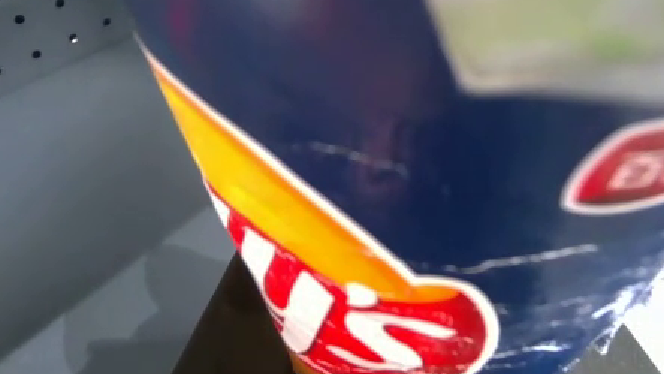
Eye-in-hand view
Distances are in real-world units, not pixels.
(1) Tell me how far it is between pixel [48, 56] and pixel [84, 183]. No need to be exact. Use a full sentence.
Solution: A string stretched from pixel [48, 56] to pixel [84, 183] would measure 0.11 m.
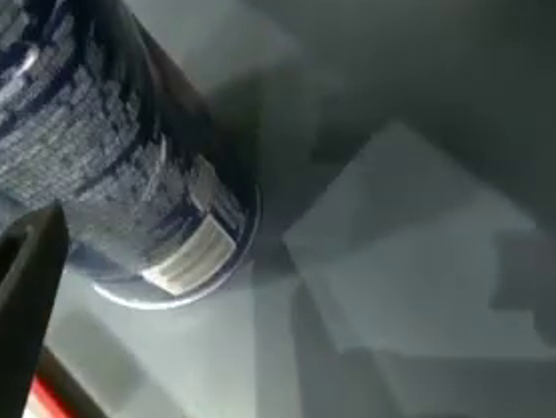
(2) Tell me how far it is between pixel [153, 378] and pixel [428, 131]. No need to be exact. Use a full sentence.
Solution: A string stretched from pixel [153, 378] to pixel [428, 131] would measure 0.13 m.
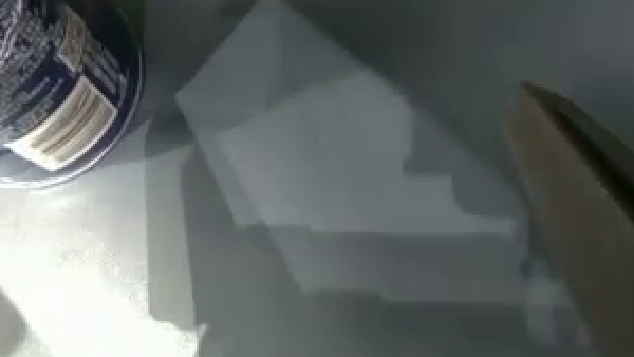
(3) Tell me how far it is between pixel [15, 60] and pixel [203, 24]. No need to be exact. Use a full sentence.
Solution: A string stretched from pixel [15, 60] to pixel [203, 24] would measure 0.09 m.
